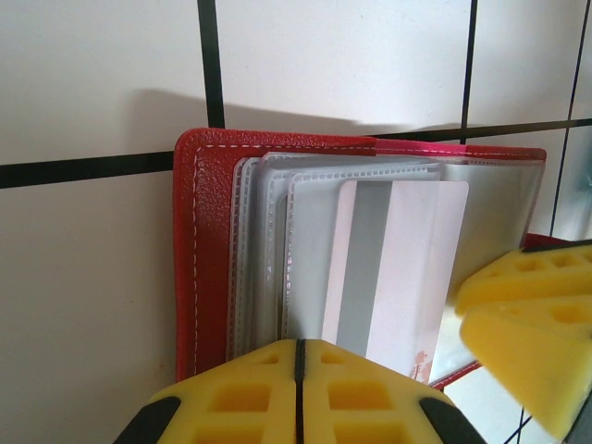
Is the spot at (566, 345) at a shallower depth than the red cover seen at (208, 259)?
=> No.
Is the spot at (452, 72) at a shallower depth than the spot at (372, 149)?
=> No.
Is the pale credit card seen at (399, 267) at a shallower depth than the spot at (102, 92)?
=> No.
